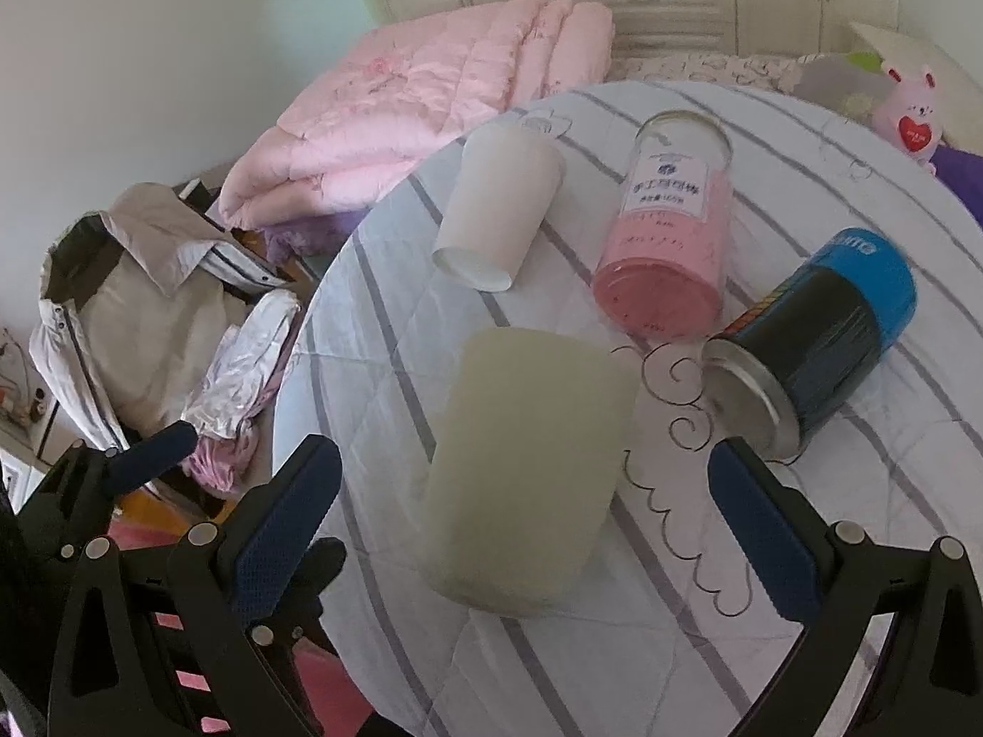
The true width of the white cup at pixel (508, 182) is 0.06 m.
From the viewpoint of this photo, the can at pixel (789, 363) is 0.14 m away.
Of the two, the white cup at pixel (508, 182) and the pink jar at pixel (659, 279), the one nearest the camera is the pink jar.
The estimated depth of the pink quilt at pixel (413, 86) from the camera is 0.92 m.
